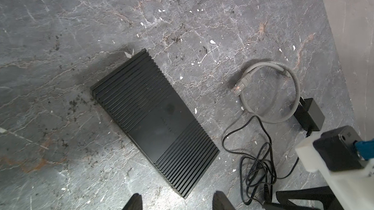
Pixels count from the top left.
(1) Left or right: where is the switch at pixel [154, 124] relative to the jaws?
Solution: I'm going with left.
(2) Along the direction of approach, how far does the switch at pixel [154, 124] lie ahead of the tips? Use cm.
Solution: Estimated 8.2cm.
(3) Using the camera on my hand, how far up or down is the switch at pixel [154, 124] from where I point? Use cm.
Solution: About 0.2cm up.
